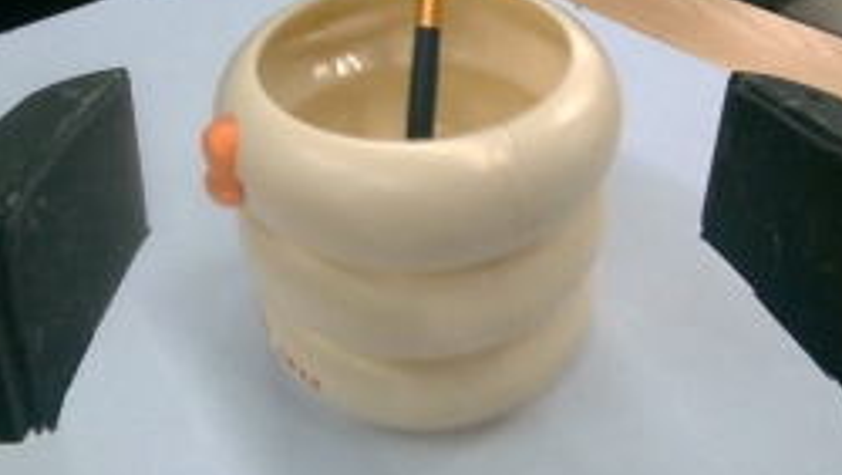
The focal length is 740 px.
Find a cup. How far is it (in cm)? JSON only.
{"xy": [419, 240], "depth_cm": 15.6}
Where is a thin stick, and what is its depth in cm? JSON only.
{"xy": [432, 28], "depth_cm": 19.7}
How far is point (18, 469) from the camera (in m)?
0.206
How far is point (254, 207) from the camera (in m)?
0.170
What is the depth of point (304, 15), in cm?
20.3
